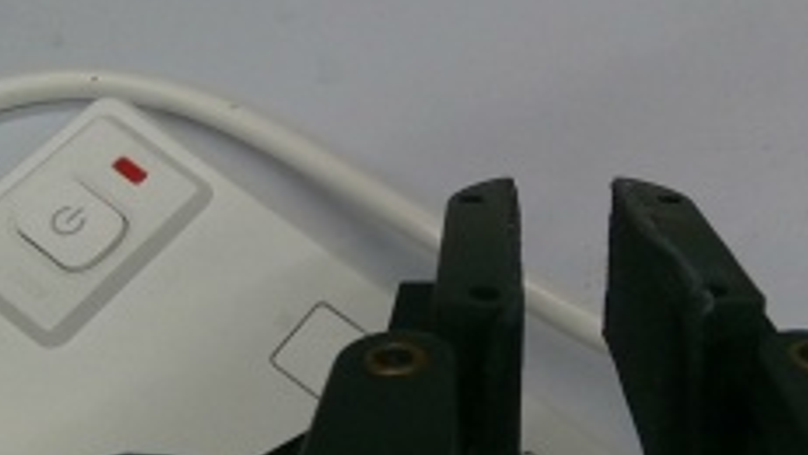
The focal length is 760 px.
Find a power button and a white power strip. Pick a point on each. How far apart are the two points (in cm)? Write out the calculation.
Power button: pixel (71, 225), depth ≈ 13.2 cm
White power strip: pixel (117, 316), depth ≈ 12.8 cm
Gap across the image ≈ 1.8 cm
Depth gap = 13.2 - 12.8 = 0.4 cm
Total distance = sqrt(gap across the image^2 + depth gap^2) = sqrt(1.8^2 + 0.4^2) = 1.8 cm
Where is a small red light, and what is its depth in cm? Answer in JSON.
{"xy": [127, 166], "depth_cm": 13.8}
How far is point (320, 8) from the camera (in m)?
0.190
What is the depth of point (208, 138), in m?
0.169
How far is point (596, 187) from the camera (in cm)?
17.6
